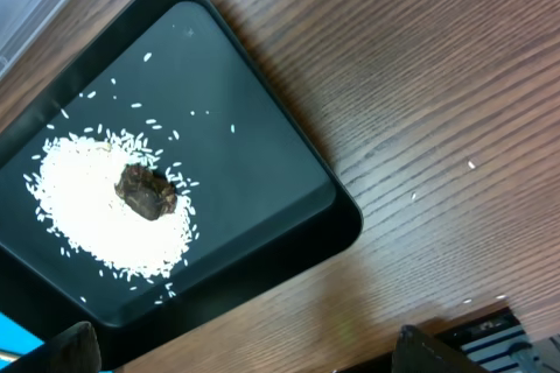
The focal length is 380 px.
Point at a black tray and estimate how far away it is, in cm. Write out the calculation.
Pixel: (277, 218)
Edge pixels: (39, 94), (203, 321)
Apparent size = √((203 − 39)² + (321 − 94)²) = 280 px
Actual size ≈ 20.2 cm
Depth = focal length × actual size / apparent size = 380 × 20.2 / 280 = 27.4 cm
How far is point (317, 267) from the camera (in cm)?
31.0
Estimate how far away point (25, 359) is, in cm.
7.1
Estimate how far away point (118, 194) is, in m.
0.265
